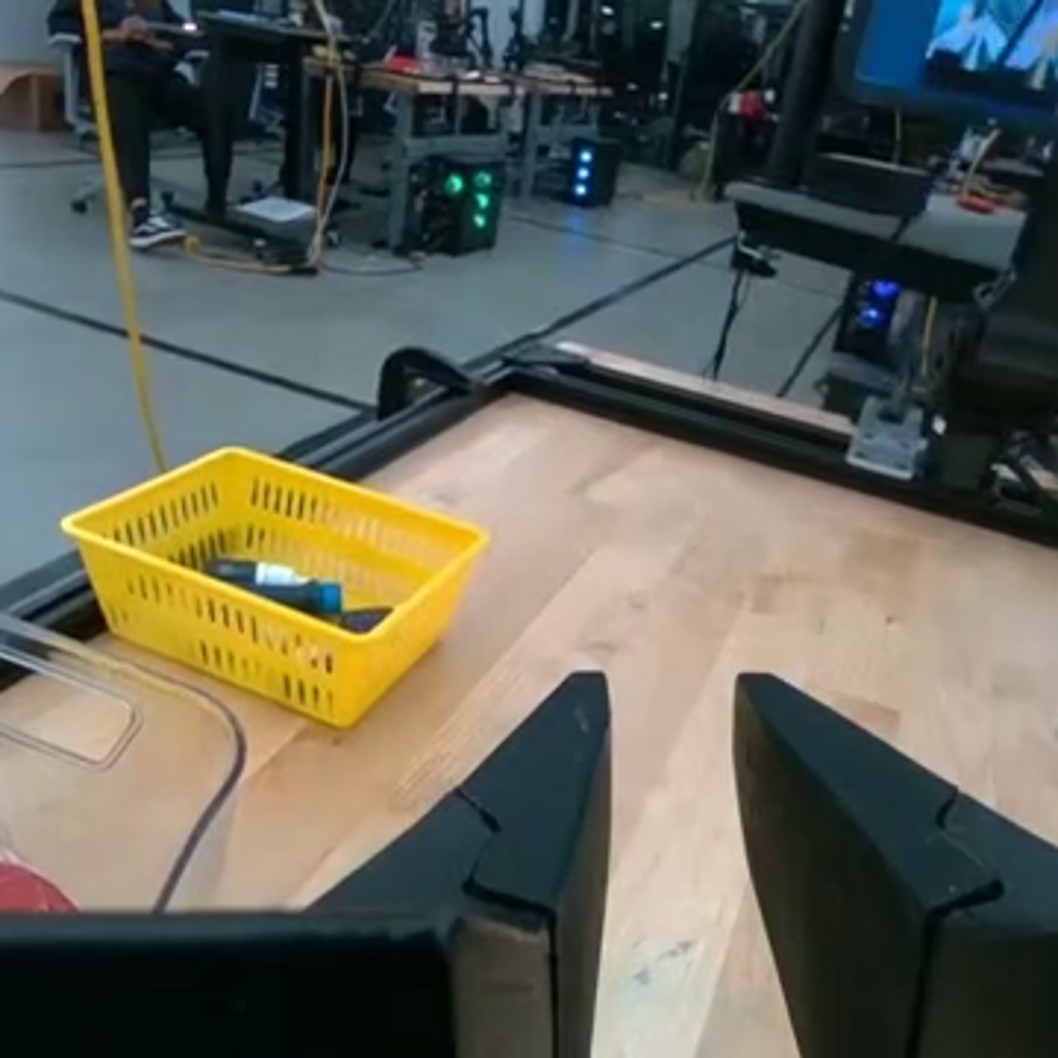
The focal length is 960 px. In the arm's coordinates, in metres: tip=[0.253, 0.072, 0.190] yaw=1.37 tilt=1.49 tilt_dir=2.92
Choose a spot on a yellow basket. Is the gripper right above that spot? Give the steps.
Yellow basket: at (283, 574)
Where the gripper would land: below the picture
Gap right in the picture ≈ -0.129 m
Gap up in the picture ≈ 0.319 m
Picture right, in the arm's axes = (cos(yaw), sin(yaw)) = (cos(1.37), sin(1.37)) = (0.199, 0.980)
Picture up, in the arm's axes = (-sin(yaw), cos(yaw)) = (-0.980, 0.199)
Move = gap right × picture right + gap up × picture up = -0.129 × (0.199, 0.980) + 0.319 × (-0.980, 0.199) = (-0.338, -0.063) m
Target = tip + move = (0.253, 0.072) + (-0.338, -0.063) = (-0.085, 0.009) m
Distance to move = √((-0.338)² + (-0.063)²) = 0.344 m
Lined up (within 0.02 m)? 0.344 ≥ 0.02, so no
